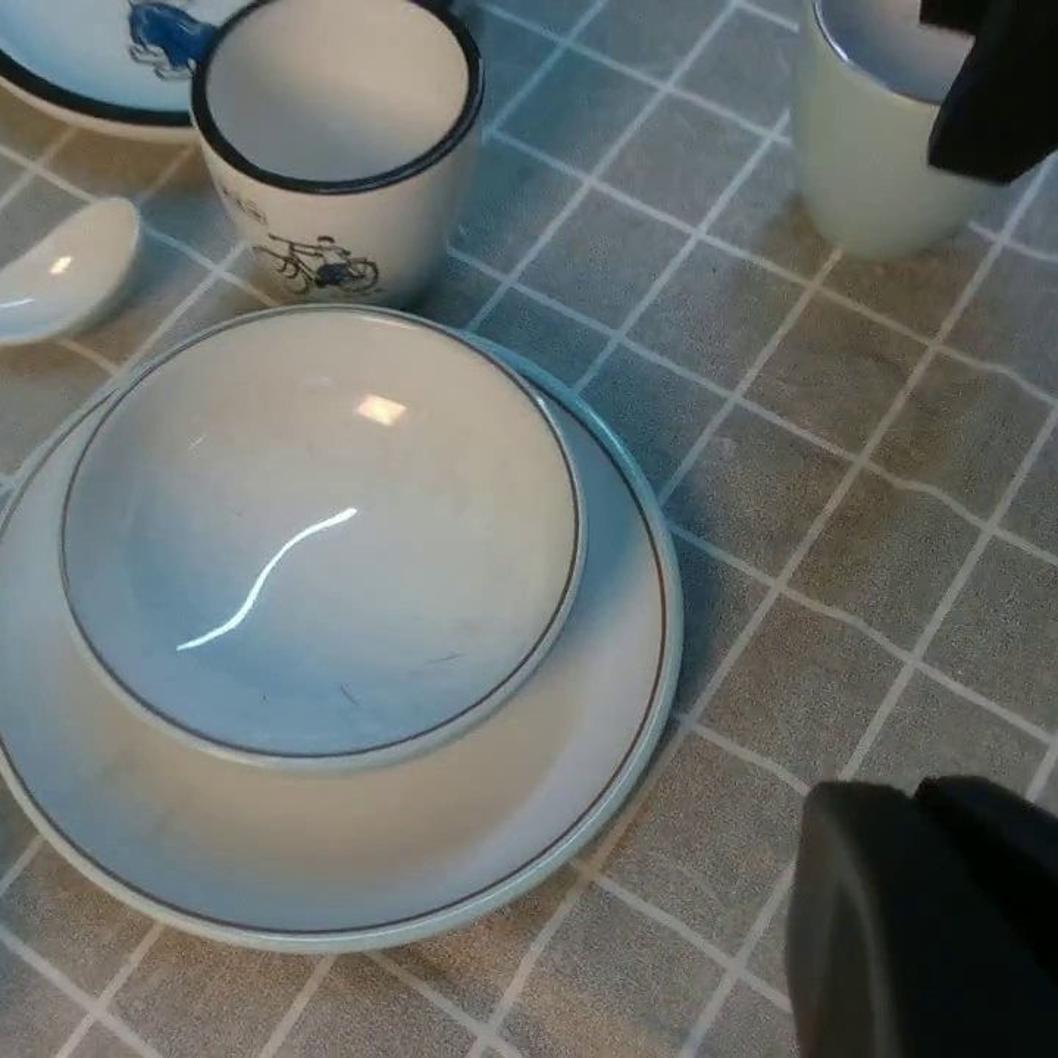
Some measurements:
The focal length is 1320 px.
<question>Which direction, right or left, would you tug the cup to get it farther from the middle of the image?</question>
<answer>left</answer>
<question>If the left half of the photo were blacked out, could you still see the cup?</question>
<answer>no</answer>
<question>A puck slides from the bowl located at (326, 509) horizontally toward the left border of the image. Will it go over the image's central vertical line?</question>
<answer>no</answer>
